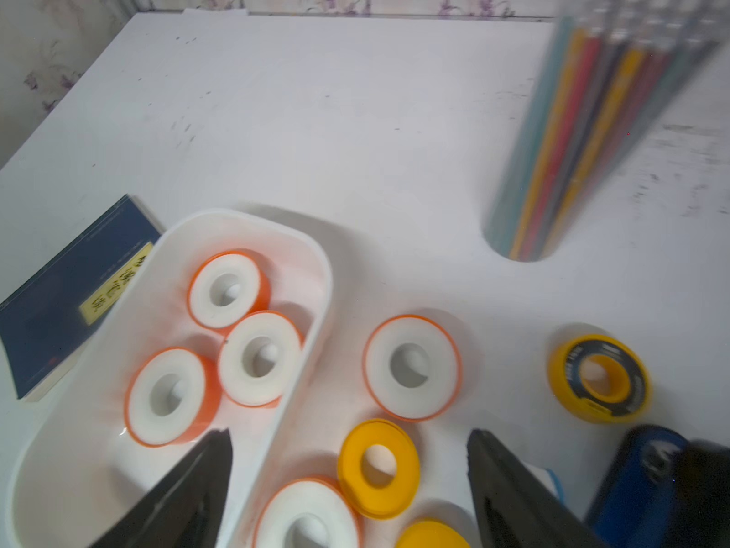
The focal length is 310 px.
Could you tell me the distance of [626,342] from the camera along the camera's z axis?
0.807ft

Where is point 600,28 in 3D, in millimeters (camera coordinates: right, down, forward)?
(93, -91, 129)

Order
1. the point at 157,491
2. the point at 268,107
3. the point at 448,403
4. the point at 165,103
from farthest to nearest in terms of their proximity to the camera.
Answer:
the point at 165,103, the point at 268,107, the point at 448,403, the point at 157,491

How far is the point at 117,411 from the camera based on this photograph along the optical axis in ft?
0.81

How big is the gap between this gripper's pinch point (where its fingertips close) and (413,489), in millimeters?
142

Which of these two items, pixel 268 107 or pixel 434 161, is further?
pixel 268 107

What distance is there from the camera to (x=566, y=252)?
280mm

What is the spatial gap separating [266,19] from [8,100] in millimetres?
436

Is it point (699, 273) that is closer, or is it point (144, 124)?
point (699, 273)

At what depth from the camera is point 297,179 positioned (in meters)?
0.34

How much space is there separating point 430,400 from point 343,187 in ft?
0.71

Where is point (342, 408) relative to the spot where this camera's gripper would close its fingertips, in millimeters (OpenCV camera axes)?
(-12, 50, 150)

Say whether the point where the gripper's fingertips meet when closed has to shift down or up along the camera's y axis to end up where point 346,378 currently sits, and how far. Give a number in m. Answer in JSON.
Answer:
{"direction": "down", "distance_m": 0.030}

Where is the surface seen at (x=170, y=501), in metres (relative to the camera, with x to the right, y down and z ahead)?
(-0.042, 0.046, 0.063)

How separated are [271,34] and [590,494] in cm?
62.2

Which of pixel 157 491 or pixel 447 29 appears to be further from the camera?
pixel 447 29

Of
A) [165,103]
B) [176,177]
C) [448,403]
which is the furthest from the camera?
[165,103]

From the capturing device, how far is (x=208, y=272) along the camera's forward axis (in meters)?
0.28

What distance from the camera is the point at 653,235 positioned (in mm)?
278

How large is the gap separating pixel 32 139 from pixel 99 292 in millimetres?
346

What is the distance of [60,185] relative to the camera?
0.39 meters

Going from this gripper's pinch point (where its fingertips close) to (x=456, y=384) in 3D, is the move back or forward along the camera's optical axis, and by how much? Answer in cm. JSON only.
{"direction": "forward", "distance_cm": 12.7}

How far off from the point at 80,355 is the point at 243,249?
192 mm

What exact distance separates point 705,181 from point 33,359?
642mm

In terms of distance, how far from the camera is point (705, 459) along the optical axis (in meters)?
0.17

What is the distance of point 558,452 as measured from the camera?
222 millimetres

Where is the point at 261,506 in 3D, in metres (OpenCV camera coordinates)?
(-0.073, 0.151, 0.210)
